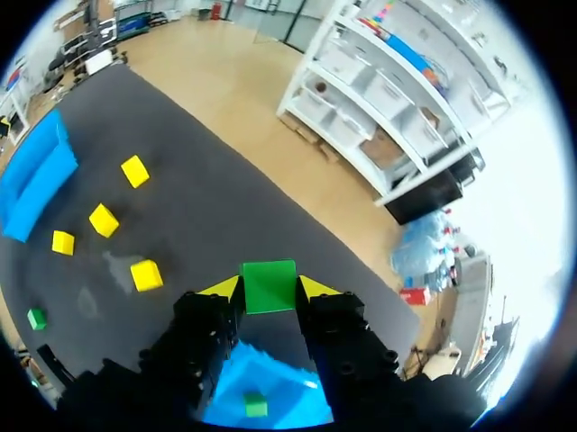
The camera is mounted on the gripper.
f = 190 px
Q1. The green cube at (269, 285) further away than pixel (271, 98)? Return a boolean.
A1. false

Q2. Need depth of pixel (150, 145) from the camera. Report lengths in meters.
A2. 0.261

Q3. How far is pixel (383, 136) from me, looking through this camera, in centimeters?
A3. 112.0

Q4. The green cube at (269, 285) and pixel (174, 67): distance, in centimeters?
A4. 213.9

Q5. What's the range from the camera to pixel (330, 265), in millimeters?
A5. 286

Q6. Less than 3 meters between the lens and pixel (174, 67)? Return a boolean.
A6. true

